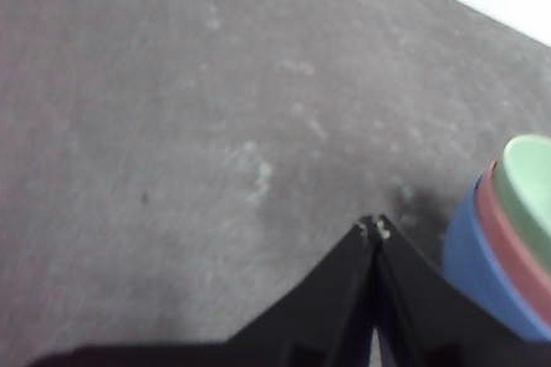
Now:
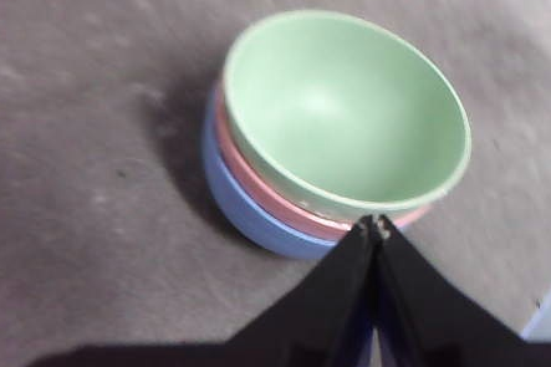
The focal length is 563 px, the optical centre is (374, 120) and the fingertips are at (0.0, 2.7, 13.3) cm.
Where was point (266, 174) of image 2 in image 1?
[527, 236]
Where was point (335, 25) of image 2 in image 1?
out of view
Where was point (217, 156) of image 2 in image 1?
[473, 220]
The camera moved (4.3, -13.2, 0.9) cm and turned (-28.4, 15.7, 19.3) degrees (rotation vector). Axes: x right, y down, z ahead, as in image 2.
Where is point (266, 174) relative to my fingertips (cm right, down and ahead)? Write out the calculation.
Match in image 1: (527, 236)
Lens distortion: small
Without the rotation = (527, 236) rotated by (28.4, -15.7, -19.3) degrees = (353, -77)
Shift in y = -77 − 174 = -251 px
Pixels from centre = -77 − 120 = -197 px
Depth = (focal length × move down − pixels from centre × move ahead) / shift = (563 × (-13.2) − (-197) × 0.9) / (-251) = (-7431.6 − (-177.3)) / (-251) = -7254.3 / (-251) = 28.9 cm
Right of the camera = (x − centre x) × depth / focal length = (266 − 374) × 28.9 / 563 = -5.5 cm
Down from the camera = (y − centre y) × depth / focal length = (174 − 120) × 28.9 / 563 = 2.8 cm
Offset = (right, down, depth) − fingertips = (-5.5, 2.8, 28.9) − (0.0, 2.7, 13.3) = (-5.5, 0.1, 15.6) cm
Between the fingers? no
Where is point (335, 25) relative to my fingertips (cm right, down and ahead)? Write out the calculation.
Match in image 1: out of view, so can't triangulate
Depth by eye ≈ 37.8 cm
Right of the camera = (x − centre x) × depth / focal length = (335 − 374) × 37.8 / 563 = -2.6 cm
Down from the camera = (y − centre y) × depth / focal length = (25 − 120) × 37.8 / 563 = -6.4 cm
Offset = (right, down, depth) − fingertips = (-2.6, -6.4, 37.8) − (0.0, 2.7, 13.3) = (-2.6, -9.1, 24.5) cm
Between the fingers? no
